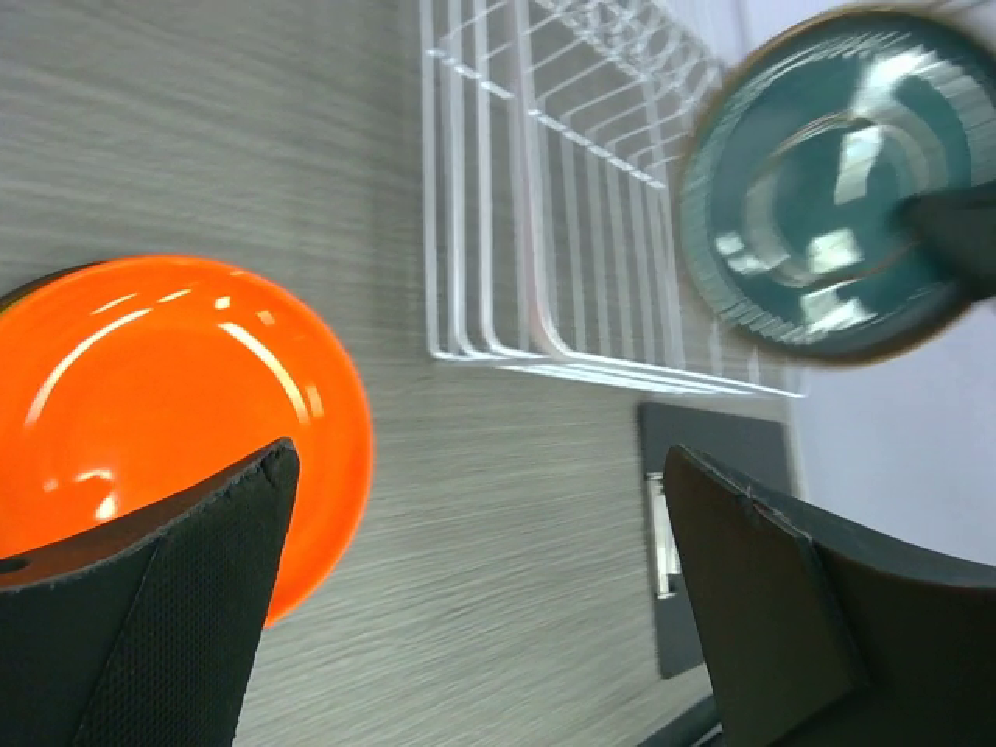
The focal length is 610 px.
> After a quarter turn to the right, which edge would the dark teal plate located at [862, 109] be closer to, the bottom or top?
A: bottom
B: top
A
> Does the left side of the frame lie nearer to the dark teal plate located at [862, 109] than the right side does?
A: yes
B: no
B
